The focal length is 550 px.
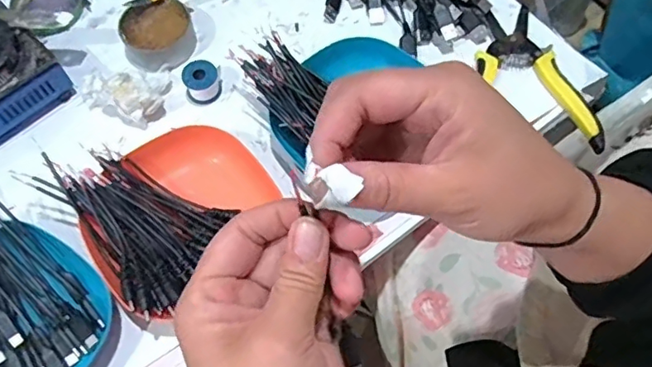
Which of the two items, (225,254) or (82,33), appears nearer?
(225,254)

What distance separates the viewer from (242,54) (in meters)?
0.460

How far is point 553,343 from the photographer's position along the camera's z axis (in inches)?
17.20

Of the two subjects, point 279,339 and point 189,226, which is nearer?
point 279,339

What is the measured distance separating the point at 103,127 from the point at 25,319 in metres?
0.165

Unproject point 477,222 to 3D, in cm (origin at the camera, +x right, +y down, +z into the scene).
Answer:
(6.4, 1.7, 23.3)

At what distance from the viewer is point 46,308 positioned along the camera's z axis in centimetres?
39.8

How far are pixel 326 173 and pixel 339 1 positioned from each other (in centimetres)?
35.4

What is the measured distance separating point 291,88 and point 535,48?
0.757 ft

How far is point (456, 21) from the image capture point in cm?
50.6

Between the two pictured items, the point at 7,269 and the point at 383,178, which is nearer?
the point at 383,178

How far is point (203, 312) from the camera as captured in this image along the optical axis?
9.16 inches

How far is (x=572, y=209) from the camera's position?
0.243m

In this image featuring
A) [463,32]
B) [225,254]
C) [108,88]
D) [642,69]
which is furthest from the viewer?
[642,69]

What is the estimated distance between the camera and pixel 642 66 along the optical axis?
86.8 centimetres

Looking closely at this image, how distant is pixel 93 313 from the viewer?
15.59 inches

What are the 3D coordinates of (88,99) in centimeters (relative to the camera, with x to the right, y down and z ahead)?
(-21.0, -7.4, 48.8)

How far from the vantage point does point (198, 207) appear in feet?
1.408

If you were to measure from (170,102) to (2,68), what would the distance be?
0.134m

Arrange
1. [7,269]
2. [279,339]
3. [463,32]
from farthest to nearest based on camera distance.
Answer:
1. [463,32]
2. [7,269]
3. [279,339]

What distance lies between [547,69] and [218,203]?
309mm

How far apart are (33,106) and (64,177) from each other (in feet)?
0.326

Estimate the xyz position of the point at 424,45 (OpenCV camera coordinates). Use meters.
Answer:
(0.092, -0.129, 0.514)
